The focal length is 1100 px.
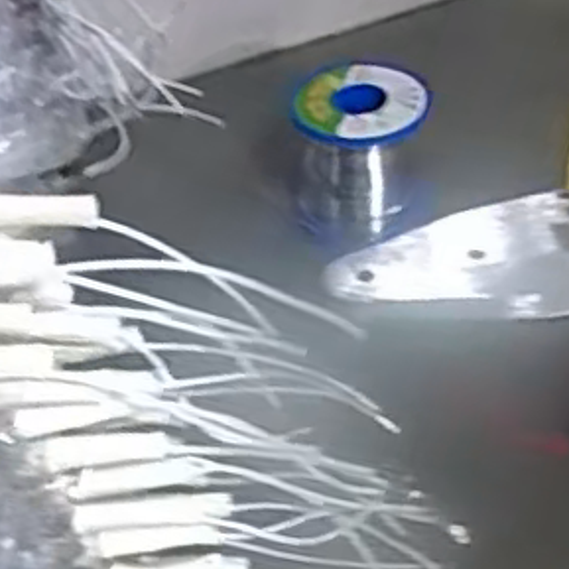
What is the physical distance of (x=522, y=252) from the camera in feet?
1.606

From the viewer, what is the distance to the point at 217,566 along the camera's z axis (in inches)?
14.02

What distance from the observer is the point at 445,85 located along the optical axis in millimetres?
607

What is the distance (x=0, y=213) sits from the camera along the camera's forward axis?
0.970 feet

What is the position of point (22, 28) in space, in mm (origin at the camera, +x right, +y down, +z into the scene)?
(-119, -116, 511)

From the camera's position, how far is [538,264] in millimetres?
486

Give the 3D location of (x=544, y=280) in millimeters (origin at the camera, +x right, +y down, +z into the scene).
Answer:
(115, -2, 481)

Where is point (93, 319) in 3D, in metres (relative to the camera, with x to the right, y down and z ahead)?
(-0.055, 0.010, 0.324)

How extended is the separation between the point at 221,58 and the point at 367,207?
197 millimetres

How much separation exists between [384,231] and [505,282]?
0.204 feet

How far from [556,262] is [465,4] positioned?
256 mm

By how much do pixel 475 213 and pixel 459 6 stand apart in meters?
0.222

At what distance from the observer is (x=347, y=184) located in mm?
510

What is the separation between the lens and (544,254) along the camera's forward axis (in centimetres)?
48.9

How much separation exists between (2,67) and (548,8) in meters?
0.354

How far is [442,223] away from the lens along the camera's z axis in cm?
50.1

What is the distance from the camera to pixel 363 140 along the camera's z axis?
48.3cm
